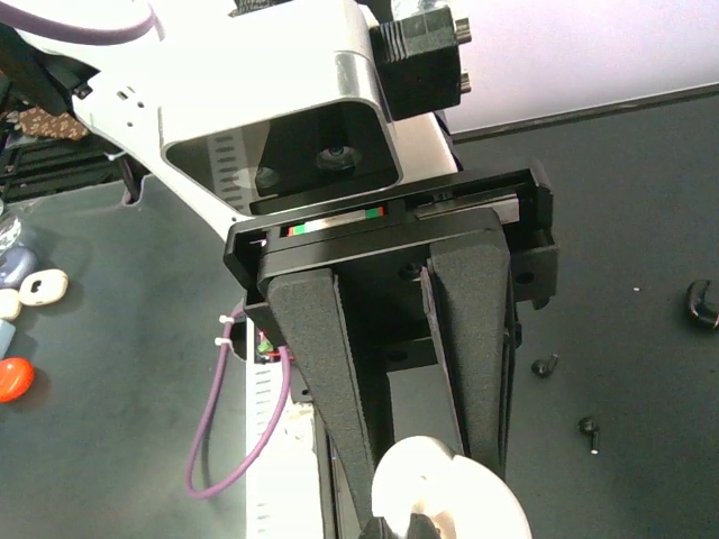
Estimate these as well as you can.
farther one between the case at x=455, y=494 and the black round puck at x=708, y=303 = The black round puck.
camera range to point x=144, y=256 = 65 cm.
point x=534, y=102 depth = 71 cm.
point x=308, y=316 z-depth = 13 cm.
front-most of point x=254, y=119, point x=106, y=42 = Point x=254, y=119.
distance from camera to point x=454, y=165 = 15 cm.
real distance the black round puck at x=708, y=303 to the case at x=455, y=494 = 50 cm.
